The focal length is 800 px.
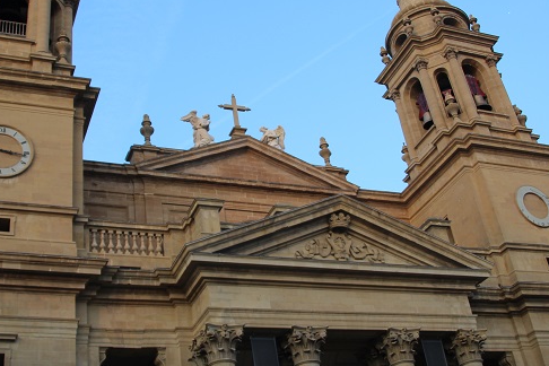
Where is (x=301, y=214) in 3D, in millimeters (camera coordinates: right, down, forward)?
(688, 811, 21187)

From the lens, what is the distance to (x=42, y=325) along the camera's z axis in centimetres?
1839

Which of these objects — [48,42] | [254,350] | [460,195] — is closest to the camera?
[254,350]

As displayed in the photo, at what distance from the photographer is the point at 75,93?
22.5m

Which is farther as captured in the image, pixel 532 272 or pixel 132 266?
pixel 532 272

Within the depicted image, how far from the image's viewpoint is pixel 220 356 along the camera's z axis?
61.0ft

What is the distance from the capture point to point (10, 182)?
20366 millimetres

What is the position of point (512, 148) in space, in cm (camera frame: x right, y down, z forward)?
(807, -118, 2793)

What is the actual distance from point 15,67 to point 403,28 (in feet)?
52.5

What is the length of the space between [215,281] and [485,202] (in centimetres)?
1110

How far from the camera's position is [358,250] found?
21.9m

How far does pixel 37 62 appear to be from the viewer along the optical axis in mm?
22803

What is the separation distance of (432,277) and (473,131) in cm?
804

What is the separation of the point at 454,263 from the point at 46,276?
433 inches

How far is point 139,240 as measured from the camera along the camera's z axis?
69.9 feet

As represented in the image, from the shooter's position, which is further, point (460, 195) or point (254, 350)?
point (460, 195)

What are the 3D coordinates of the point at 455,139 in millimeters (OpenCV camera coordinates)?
(6066, -1468, 27390)

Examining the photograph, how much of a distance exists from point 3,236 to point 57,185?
6.80 ft

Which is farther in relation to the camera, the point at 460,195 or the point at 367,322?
the point at 460,195

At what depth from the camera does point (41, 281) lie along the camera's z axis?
18.7 metres

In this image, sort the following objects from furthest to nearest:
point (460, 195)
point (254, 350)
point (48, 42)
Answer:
point (460, 195)
point (48, 42)
point (254, 350)

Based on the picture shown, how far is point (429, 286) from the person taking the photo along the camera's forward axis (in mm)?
21964

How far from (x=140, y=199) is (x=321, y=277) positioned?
6.91 meters
